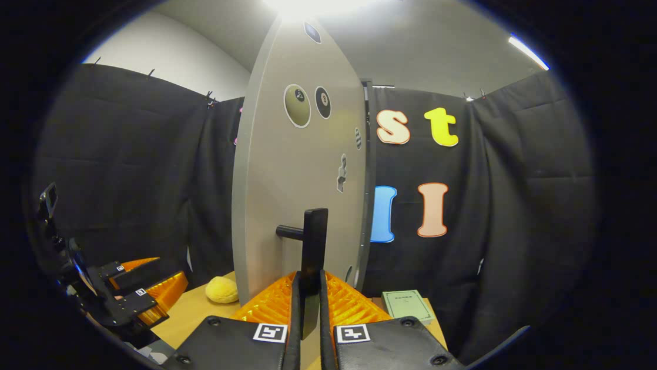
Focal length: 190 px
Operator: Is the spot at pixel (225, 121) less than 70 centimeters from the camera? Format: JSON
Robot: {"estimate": false}
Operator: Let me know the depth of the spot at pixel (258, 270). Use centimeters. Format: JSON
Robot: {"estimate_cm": 10.4}
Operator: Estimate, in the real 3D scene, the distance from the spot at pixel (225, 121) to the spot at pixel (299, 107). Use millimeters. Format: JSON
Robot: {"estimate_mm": 1141}
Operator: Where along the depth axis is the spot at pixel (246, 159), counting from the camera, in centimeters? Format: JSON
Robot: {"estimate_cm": 10.1}
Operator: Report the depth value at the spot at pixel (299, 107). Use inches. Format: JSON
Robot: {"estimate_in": 6.1}
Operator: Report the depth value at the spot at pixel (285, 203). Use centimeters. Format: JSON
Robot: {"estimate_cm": 13.8}
